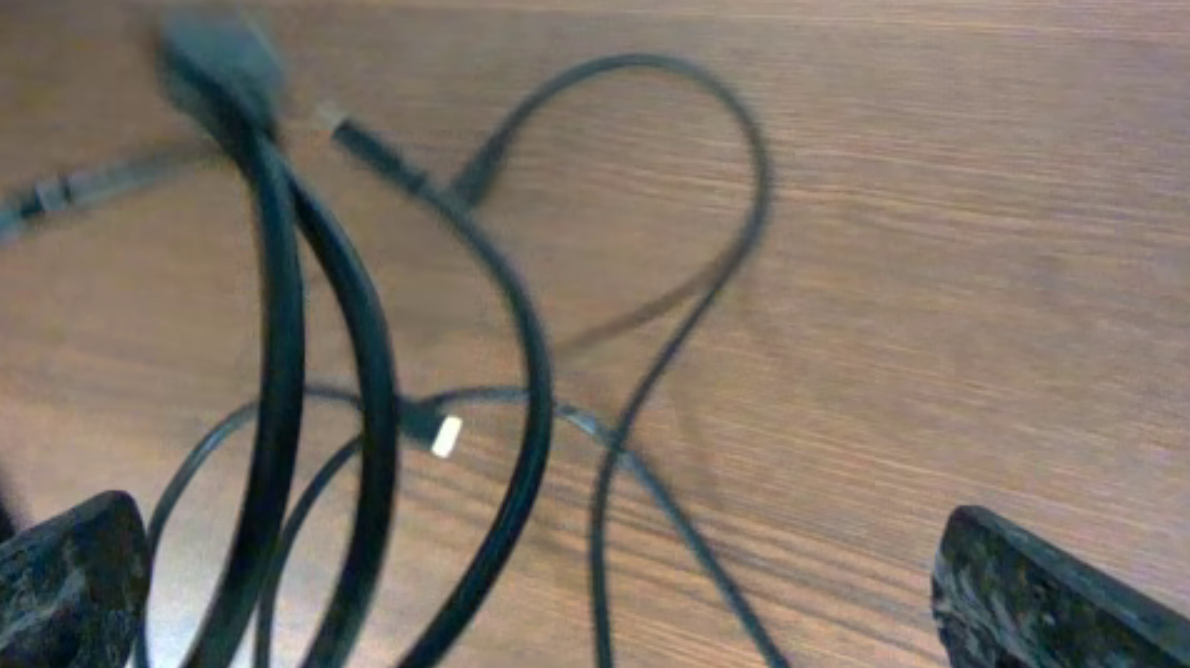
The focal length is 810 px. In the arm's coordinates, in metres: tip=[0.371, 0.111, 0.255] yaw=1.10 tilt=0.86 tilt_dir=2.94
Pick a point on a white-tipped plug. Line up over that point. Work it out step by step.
White-tipped plug: at (443, 434)
Spot straight below the gripper: (739, 580)
Error right in the image ≈ -0.133 m
Error up in the image ≈ 0.065 m
Image right, in the arm's axes = (cos(yaw), sin(yaw)) = (cos(1.10), sin(1.10)) = (0.454, 0.891)
Image up, in the arm's axes = (-sin(yaw), cos(yaw)) = (-0.891, 0.454)
Move = error right × image right + error up × image up = -0.133 × (0.454, 0.891) + 0.065 × (-0.891, 0.454) = (-0.118, -0.089) m
Target = tip + move = (0.371, 0.111) + (-0.118, -0.089) = (0.253, 0.022) m
Length of the move = √((-0.118)² + (-0.089)²) = 0.148 m
Lined up before moving (within 0.02 m)? 0.148 ≥ 0.02, so no
